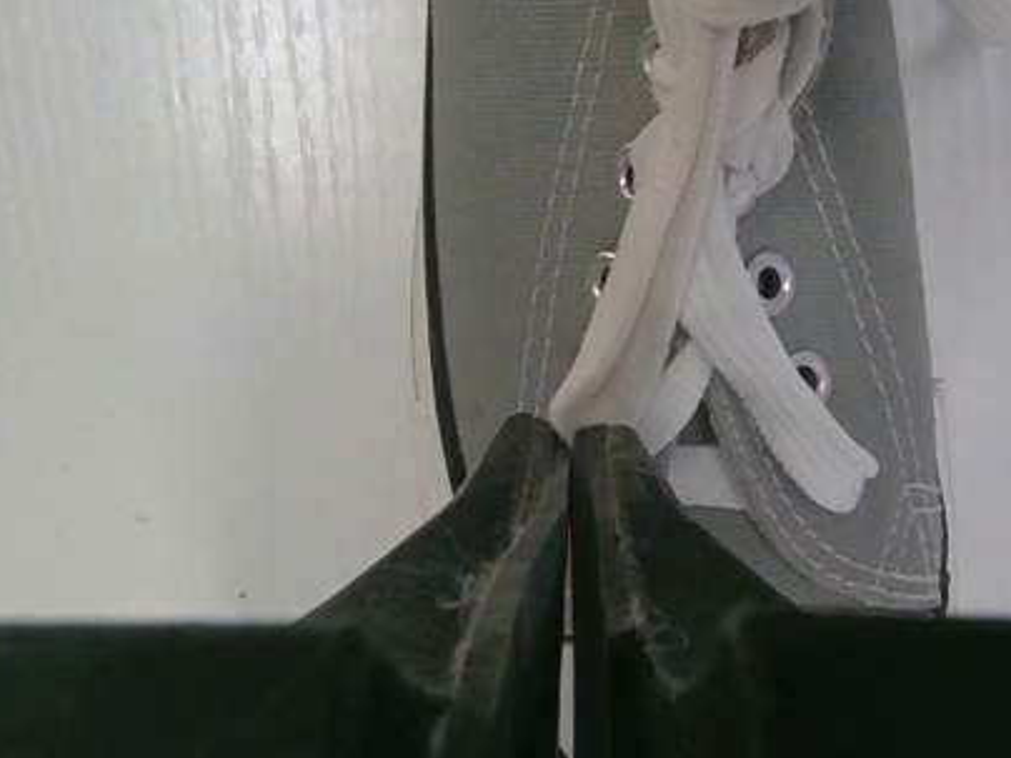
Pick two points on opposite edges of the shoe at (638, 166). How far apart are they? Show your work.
Actual size ≈ 7.1 cm
Opposite edges: (432, 178), (907, 151)
Size in pixels = √((907 − 432)² + (178 − 151)²) = 476 px
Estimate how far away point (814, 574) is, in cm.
16.3
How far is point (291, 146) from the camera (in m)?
0.20
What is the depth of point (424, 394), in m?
0.20
